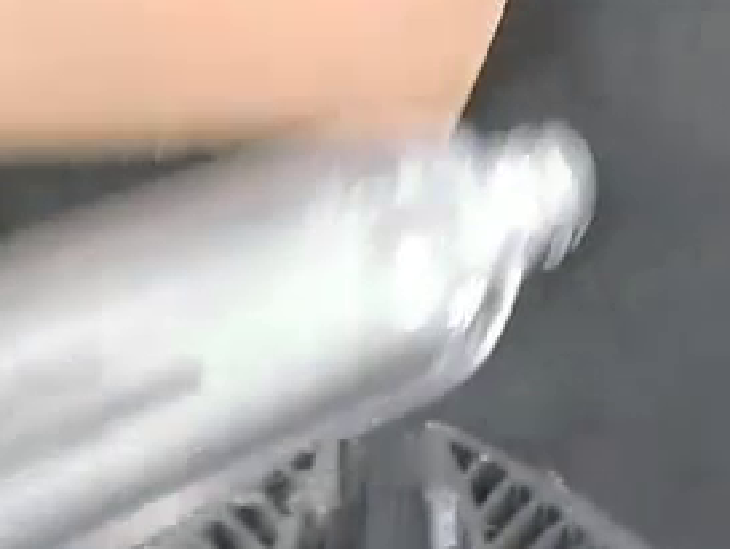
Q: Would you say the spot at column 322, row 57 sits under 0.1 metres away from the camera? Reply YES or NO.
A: NO
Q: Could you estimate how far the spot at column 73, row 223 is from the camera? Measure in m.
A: Somewhere near 0.21 metres.
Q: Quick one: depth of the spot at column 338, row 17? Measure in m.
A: About 0.19 metres from the camera.
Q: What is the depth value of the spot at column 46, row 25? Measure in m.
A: Roughly 0.19 metres.
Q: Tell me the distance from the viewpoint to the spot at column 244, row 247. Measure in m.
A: It's roughly 0.20 metres from the lens.
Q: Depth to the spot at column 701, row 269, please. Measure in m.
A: Estimated at 0.22 metres.
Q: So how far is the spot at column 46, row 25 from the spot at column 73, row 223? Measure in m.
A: roughly 0.04 metres
